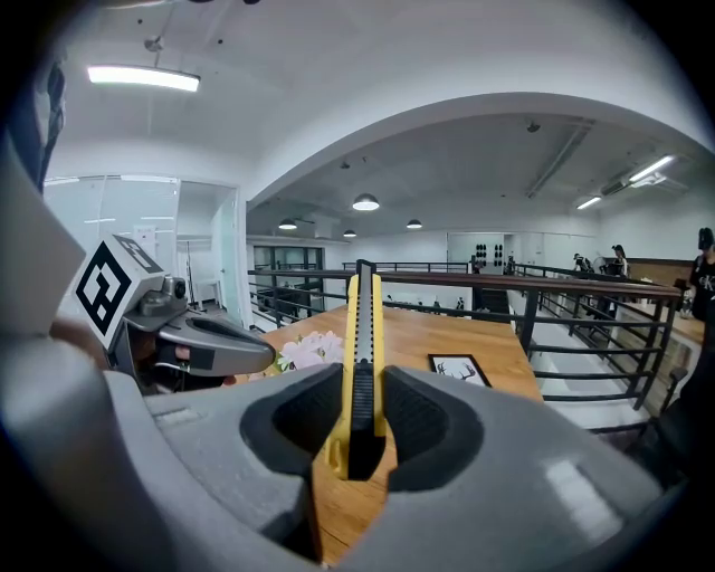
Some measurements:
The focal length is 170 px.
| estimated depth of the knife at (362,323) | 123 millimetres |
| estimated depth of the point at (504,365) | 406 millimetres |
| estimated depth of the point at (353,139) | 1201 millimetres |
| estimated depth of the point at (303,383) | 74 millimetres |
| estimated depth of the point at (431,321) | 830 millimetres |
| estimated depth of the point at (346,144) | 1277 millimetres |
